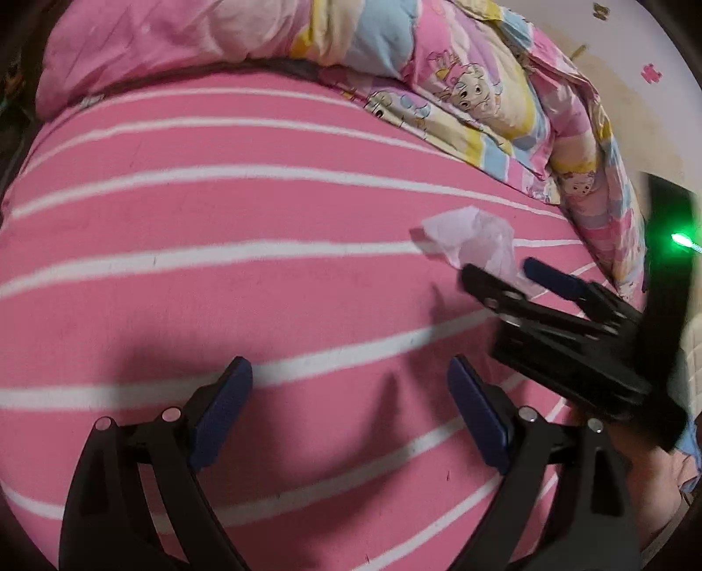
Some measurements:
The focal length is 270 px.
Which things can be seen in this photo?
Striped sheet, patterned bedding, crumpled tissue, black grippers, part of a hand

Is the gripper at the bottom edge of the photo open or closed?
Open

Point (x=380, y=475) — depth (centimetres)? Just the number.
12.1

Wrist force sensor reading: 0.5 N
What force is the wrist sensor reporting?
0.5 N

Does point (x=550, y=186) appear closer to the camera than the tissue seen at (x=469, y=237) in this picture? (Y/N)
N

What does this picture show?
Black gripper jaws are over a pink bed sheet with white stripes, with a crumpled white tissue, a colourful cartoon-print blanket and a second black gripper in view.

